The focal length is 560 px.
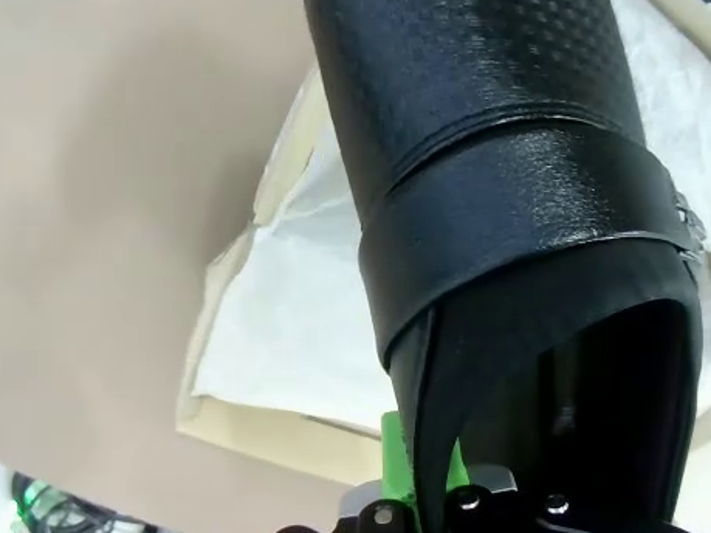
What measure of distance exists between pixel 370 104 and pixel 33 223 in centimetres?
37.0

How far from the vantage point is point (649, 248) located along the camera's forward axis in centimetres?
8.7

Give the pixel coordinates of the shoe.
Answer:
[498,110]

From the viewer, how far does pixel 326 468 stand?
1.423ft

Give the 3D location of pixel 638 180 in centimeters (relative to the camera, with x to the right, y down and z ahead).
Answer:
(5.1, -1.5, 9.1)

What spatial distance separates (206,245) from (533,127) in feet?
1.08

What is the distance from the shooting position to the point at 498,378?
9.0 cm

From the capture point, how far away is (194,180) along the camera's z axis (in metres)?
0.38

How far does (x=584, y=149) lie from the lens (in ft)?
0.30

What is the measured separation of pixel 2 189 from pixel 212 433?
24.8cm

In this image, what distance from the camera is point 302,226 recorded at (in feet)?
0.88

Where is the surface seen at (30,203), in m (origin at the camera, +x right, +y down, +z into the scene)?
(-0.244, -0.046, 0.373)

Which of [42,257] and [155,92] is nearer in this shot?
[155,92]

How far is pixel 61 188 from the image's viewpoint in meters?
0.37

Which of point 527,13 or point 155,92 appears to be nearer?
point 527,13

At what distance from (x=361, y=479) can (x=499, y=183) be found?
1.307ft

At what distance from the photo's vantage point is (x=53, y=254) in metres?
0.39

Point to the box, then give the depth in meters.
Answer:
(264, 429), 0.431 meters

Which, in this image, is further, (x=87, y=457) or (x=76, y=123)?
(x=87, y=457)
